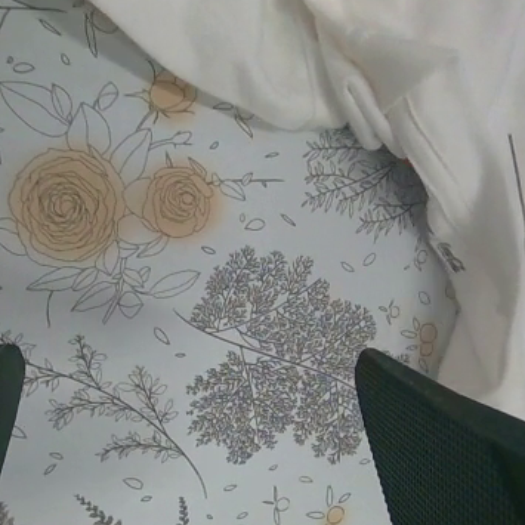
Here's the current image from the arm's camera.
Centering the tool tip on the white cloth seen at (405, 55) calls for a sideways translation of 8.1 centimetres right.
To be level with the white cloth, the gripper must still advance 12.3 centimetres.
